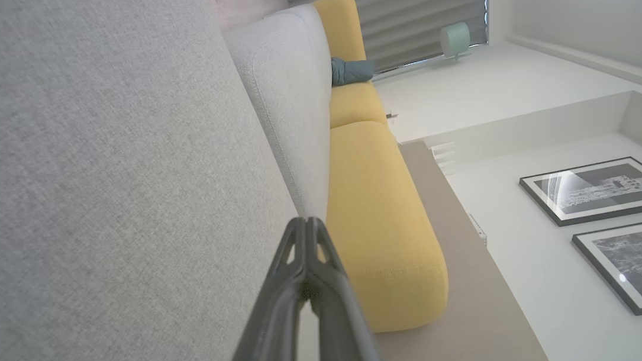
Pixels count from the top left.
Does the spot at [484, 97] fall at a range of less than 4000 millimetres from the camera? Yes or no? yes
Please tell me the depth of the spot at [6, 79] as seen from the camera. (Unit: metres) approx. 0.114 metres
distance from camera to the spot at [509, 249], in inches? approx. 55.7 inches
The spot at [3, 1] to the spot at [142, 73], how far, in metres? approx. 0.079 metres
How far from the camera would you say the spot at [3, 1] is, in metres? approx. 0.119 metres
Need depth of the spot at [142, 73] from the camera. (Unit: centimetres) approx. 19.5 centimetres
